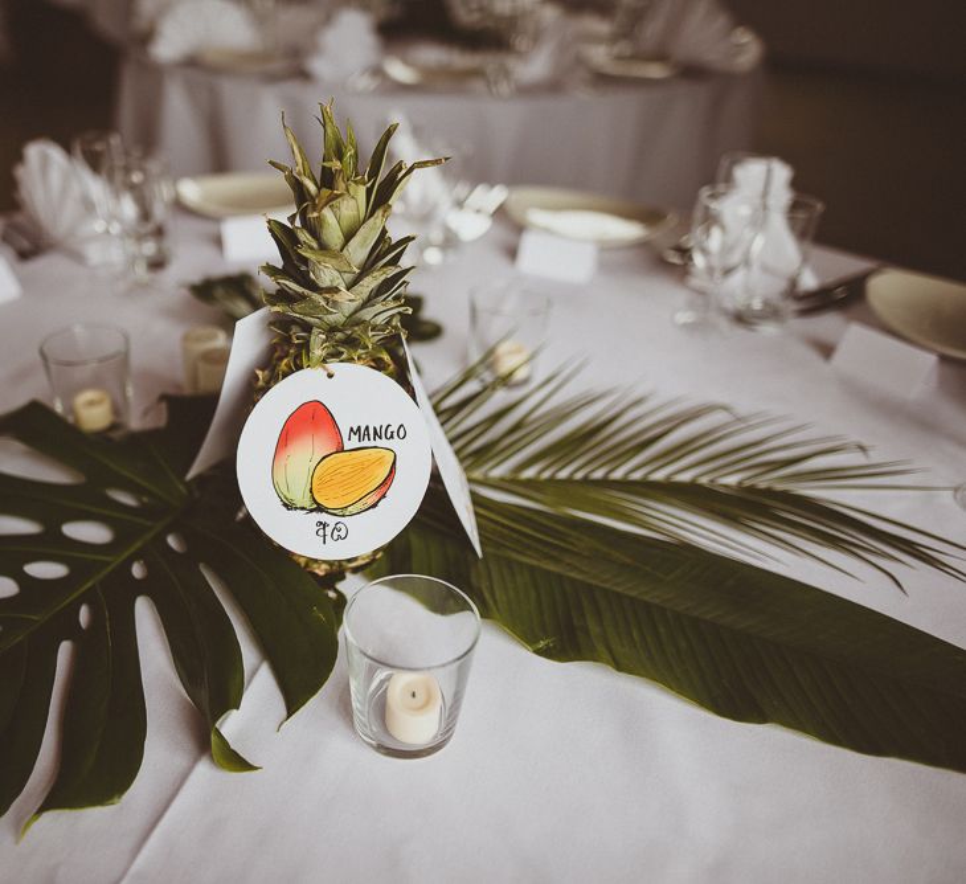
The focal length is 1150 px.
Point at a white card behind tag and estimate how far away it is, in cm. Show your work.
Pixel: (445, 458)
Edges: (402, 342), (482, 556)
Size in pixels = √((482 - 402)² + (556 - 342)²) = 228 px
Real size ≈ 15.8 cm
Distance from the camera = focal length × real size / size in pixels = 1150 × 15.8 / 228 = 79.7 cm
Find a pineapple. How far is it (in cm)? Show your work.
Pixel: (339, 267)
Edges: (319, 573), (331, 109)
Size in pixels = √((331 - 319)² + (573 - 109)²) = 464 px
Real size ≈ 28.2 cm
Distance from the camera = focal length × real size / size in pixels = 1150 × 28.2 / 464 = 69.9 cm
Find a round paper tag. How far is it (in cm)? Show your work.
Pixel: (334, 461)
Edges: (271, 537), (397, 384)
Size in pixels = √((397 - 271)² + (537 - 384)²) = 198 px
Real size ≈ 13.1 cm
Distance from the camera = focal length × real size / size in pixels = 1150 × 13.1 / 198 = 76.1 cm
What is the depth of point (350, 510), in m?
0.766
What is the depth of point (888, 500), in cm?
95.1
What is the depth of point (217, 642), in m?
0.757
